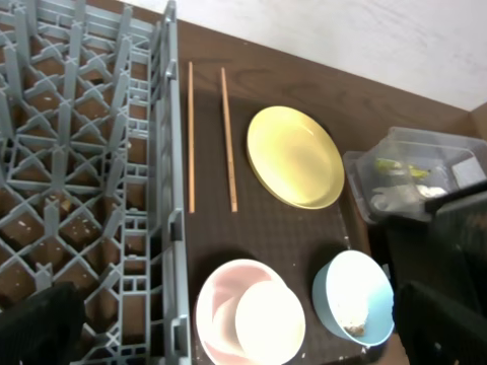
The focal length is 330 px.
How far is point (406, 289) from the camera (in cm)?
9.1
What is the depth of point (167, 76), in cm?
38.5
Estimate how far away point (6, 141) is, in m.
0.35
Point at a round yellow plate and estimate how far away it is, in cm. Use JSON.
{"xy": [294, 156], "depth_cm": 54.7}
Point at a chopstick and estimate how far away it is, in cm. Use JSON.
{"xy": [224, 86], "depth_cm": 54.2}
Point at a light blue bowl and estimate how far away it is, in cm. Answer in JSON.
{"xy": [352, 267], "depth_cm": 46.9}
